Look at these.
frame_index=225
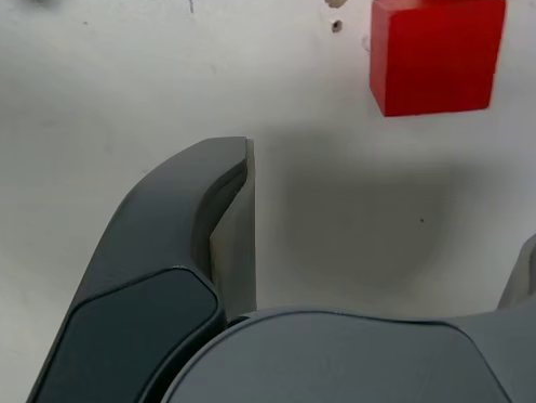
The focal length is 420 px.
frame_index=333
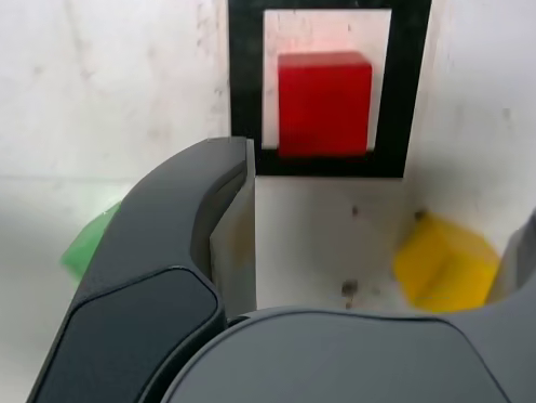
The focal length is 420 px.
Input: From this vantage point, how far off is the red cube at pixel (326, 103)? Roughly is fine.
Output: 184mm
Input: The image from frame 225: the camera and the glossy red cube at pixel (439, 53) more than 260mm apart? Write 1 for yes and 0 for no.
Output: 0
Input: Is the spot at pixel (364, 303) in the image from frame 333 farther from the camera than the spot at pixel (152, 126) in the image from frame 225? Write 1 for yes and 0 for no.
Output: 1
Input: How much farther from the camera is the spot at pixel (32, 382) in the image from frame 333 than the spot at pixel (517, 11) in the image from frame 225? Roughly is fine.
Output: 134mm
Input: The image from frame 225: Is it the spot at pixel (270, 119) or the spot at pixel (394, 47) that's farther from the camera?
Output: the spot at pixel (270, 119)
